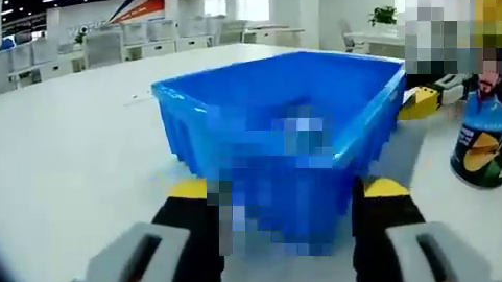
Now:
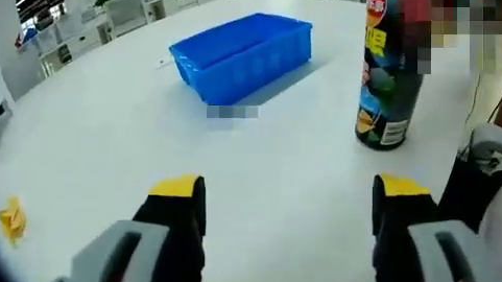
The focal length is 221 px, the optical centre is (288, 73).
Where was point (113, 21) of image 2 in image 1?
[88, 59]
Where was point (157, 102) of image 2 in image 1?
[122, 147]
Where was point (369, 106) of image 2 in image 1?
[499, 123]
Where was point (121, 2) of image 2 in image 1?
[100, 39]
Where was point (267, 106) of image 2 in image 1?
hidden
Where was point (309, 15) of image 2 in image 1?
hidden
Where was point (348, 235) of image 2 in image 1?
out of view
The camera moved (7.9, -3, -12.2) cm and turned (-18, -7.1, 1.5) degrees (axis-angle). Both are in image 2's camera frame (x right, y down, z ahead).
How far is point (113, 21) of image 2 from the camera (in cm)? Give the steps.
In image 1: (88, 59)
Lens distortion: too large to triangulate
Depth: about 167.0 cm
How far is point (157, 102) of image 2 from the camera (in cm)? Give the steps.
In image 1: (122, 147)
Lens distortion: too large to triangulate
Depth: about 34.3 cm
